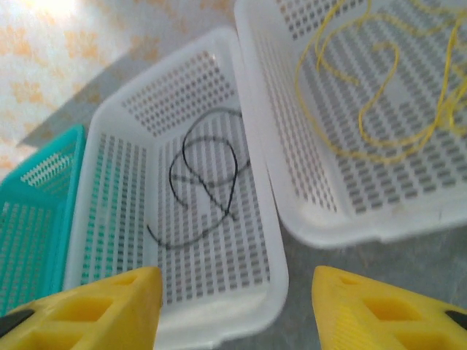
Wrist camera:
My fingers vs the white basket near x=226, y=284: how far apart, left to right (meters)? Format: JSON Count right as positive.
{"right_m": -0.012}
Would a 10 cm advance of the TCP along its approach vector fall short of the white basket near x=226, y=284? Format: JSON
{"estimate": true}
